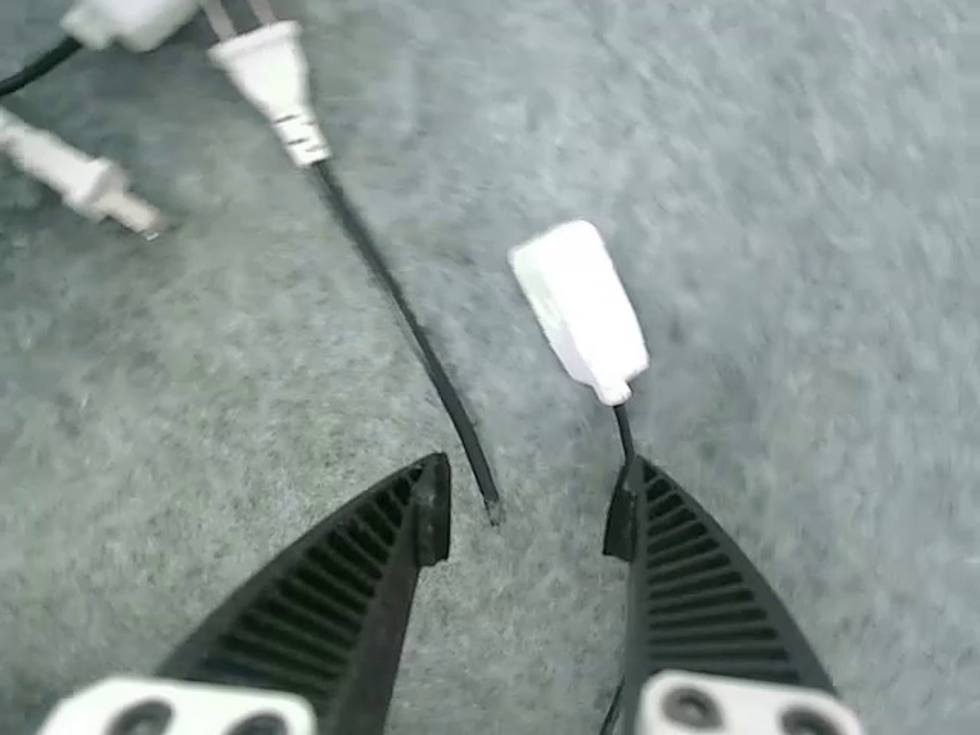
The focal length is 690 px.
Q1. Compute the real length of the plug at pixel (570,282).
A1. 2.2 in

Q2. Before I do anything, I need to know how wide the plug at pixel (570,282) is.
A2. 1.2 in

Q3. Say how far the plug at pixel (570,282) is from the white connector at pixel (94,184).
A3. 5.1 in

